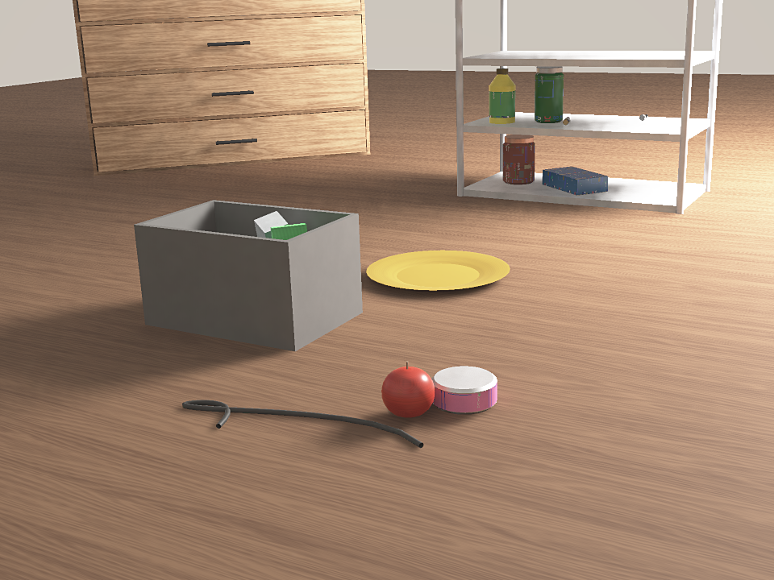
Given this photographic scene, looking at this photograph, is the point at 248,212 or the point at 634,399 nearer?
the point at 634,399

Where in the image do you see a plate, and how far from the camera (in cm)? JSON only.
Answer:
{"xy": [438, 270], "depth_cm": 183.7}

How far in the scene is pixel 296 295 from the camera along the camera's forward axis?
1442mm

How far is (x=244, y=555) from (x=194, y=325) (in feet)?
2.19

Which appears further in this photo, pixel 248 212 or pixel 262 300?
pixel 248 212

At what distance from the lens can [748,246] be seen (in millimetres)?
1940

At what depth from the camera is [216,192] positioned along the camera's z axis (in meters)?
2.65

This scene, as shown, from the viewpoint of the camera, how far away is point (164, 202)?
2.54 meters

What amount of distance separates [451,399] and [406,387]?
0.217 ft

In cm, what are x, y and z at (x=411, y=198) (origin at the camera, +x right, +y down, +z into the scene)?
(6.3, -23.6, 249.2)

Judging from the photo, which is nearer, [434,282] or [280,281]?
[280,281]

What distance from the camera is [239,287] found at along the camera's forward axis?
4.845ft

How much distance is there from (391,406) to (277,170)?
185.7 cm

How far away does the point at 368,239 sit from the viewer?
209.6 cm

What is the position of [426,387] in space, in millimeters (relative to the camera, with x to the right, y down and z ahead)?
(49, 120, 1197)

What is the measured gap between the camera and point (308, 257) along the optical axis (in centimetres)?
145.9

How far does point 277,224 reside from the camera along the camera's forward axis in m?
1.57

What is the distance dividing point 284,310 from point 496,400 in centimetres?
37.4
